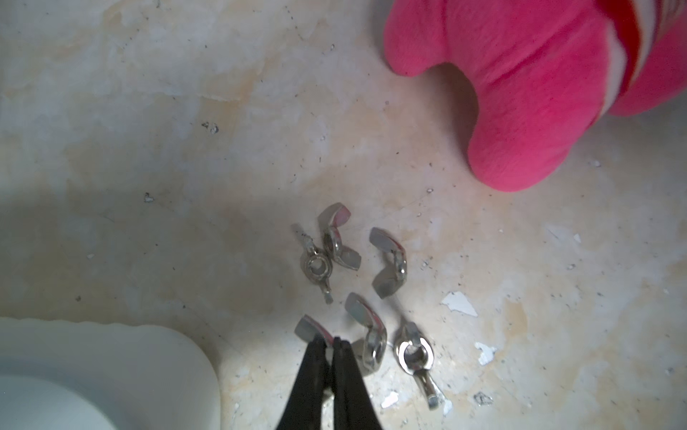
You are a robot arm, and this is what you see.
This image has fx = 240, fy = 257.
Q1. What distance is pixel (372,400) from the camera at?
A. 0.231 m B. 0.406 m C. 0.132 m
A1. C

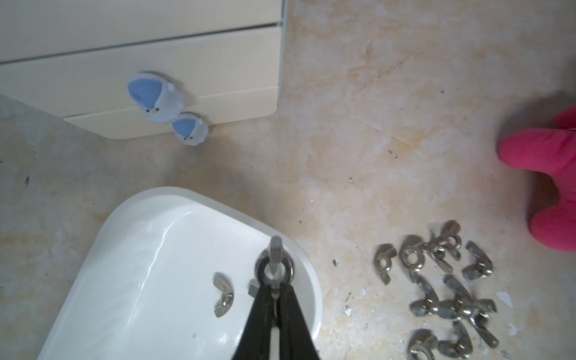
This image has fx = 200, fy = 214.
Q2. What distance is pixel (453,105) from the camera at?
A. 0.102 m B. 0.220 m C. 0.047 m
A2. B

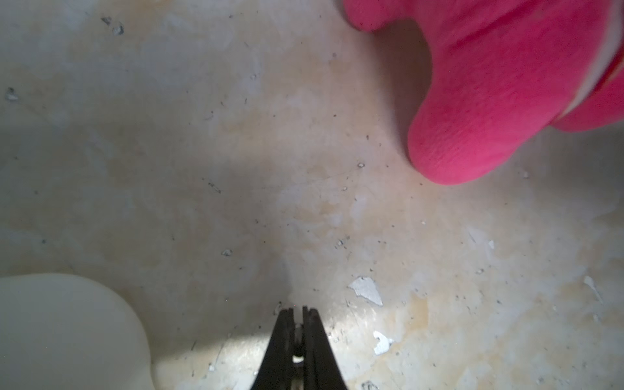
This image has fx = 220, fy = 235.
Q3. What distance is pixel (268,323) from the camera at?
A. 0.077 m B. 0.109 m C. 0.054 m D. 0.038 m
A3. B

